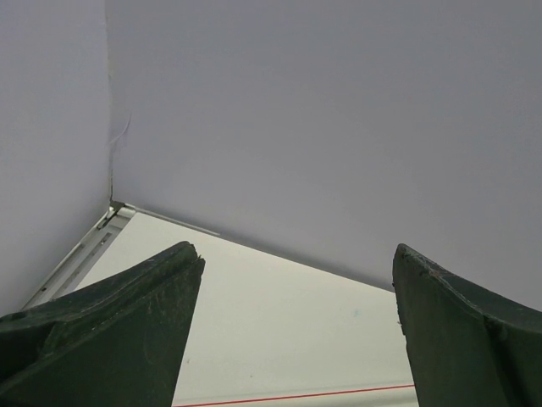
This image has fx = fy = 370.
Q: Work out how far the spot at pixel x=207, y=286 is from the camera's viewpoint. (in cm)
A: 61.1 cm.
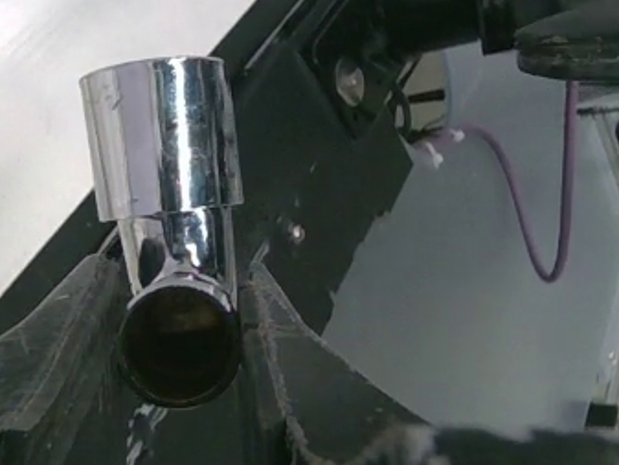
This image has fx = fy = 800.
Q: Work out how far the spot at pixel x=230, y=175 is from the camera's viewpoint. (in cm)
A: 15.3 cm.
